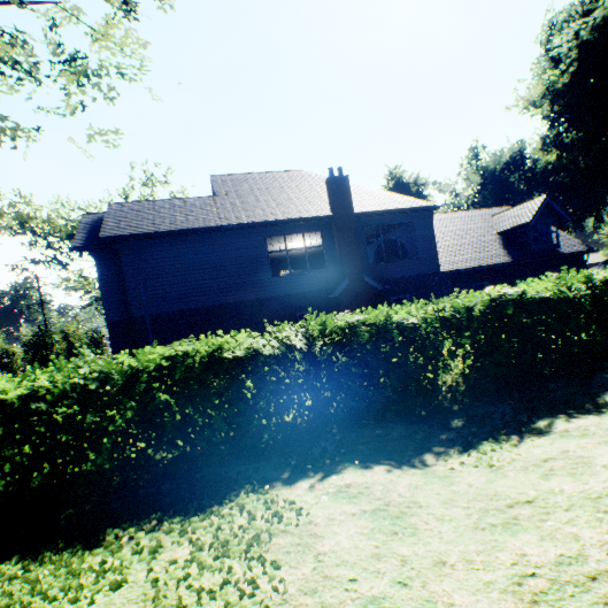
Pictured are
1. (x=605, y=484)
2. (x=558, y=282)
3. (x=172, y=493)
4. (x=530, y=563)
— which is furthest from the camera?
(x=558, y=282)

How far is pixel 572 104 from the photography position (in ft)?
129

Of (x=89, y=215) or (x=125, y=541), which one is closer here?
(x=125, y=541)

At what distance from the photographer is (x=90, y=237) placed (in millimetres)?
16294

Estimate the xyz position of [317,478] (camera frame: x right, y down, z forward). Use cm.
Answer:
(21, 267, 545)

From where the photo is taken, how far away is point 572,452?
17.0 ft

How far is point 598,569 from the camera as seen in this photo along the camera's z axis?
310cm

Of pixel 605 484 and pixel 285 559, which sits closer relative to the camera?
pixel 285 559

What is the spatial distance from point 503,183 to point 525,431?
2667 inches

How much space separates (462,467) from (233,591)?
382 cm

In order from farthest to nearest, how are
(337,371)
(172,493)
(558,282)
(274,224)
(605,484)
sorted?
(274,224), (558,282), (337,371), (172,493), (605,484)

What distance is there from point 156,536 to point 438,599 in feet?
11.4

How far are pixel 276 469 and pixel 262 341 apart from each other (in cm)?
230

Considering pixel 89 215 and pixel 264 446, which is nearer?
pixel 264 446

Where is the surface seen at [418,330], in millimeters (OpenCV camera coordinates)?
(2541, 598, 8030)

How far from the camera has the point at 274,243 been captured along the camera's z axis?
69.4 ft

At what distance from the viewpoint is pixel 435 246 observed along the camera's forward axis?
63.9ft

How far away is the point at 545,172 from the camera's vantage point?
56413 millimetres

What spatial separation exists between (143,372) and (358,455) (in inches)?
166

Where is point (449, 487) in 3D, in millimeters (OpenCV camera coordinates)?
(2018, 2546, 4870)

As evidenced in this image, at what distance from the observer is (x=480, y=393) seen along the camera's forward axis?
8519mm

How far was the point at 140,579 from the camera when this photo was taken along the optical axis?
12.6 feet

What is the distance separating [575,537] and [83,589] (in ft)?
17.0
